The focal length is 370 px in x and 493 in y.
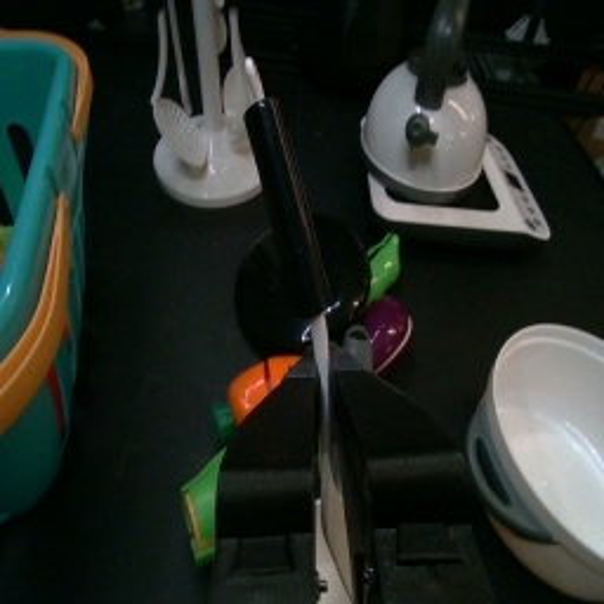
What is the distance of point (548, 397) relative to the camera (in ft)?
0.79

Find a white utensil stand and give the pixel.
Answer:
(204,116)

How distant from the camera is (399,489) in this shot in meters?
0.07

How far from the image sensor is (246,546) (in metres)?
0.07

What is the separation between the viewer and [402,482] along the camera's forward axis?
0.07 m

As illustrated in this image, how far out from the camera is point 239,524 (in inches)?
2.76

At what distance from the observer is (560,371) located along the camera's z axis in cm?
24.0

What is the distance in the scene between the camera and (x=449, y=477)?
0.231 ft
